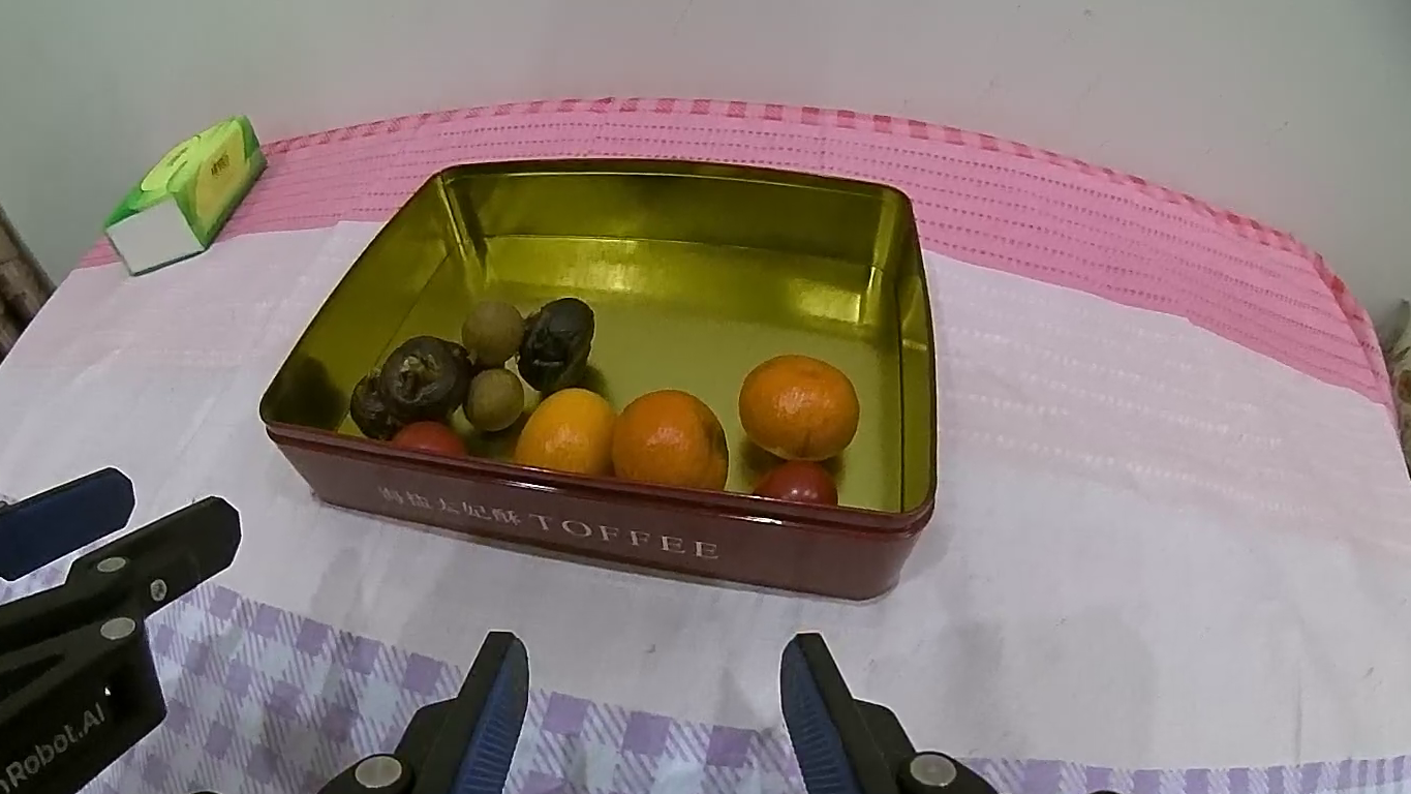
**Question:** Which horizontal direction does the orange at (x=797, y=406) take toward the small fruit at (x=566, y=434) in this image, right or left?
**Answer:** left

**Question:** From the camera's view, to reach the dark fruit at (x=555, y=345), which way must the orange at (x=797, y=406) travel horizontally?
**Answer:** left

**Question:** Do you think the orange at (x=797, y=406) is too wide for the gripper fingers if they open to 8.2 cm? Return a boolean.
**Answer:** false

